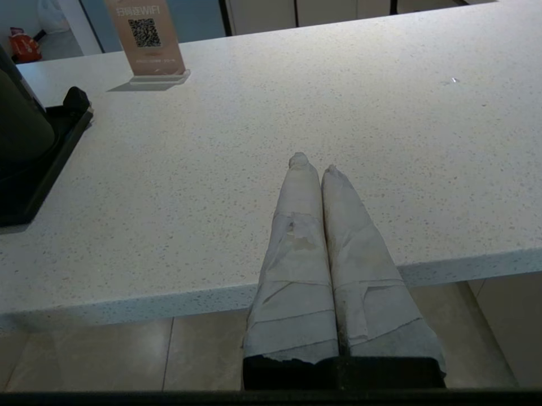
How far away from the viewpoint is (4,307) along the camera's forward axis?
334mm

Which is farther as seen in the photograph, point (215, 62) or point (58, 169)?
point (215, 62)

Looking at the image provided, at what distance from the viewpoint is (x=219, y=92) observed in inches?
22.56

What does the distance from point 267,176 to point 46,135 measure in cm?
29.4

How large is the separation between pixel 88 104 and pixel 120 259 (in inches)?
11.82

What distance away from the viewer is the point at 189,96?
1.890 ft

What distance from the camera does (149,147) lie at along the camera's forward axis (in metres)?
0.487

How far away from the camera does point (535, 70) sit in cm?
50.5

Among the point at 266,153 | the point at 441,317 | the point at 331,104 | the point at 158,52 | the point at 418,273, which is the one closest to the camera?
the point at 418,273

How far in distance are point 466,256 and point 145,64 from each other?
22.74 inches

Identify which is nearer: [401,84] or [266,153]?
[266,153]

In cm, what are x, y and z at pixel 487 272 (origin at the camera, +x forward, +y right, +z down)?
(32.8, 20.4, 6.6)

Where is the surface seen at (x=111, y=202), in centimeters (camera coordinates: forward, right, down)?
(41.5, -18.0, 0.0)

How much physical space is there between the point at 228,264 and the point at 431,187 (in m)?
0.222

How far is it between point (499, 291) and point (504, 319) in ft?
0.269

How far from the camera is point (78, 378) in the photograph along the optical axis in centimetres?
116.1

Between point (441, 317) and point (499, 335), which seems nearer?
point (499, 335)

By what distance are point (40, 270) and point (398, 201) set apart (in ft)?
1.177

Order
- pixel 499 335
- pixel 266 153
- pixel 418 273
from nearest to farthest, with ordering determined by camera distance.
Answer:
pixel 418 273, pixel 266 153, pixel 499 335

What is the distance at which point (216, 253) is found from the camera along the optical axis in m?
0.343

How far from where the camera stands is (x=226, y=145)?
46.7 centimetres

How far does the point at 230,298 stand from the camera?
12.80 inches

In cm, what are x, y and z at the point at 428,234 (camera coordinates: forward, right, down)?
(32.9, 14.7, 3.0)
